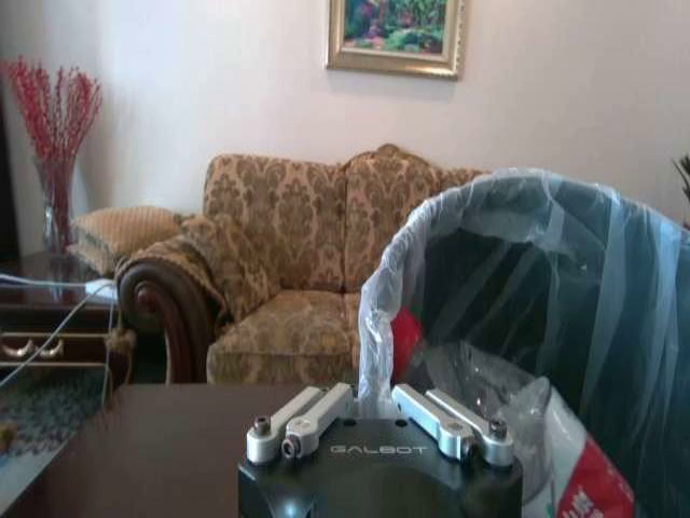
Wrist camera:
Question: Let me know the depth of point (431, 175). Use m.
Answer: 1.980 m.

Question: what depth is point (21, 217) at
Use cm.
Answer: 205.9 cm.

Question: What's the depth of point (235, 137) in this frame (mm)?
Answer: 2106 mm.

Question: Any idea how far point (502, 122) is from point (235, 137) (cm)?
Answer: 166.6 cm.

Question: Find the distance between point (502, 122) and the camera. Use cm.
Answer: 223.0 cm.

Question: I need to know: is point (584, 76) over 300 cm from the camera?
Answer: No.

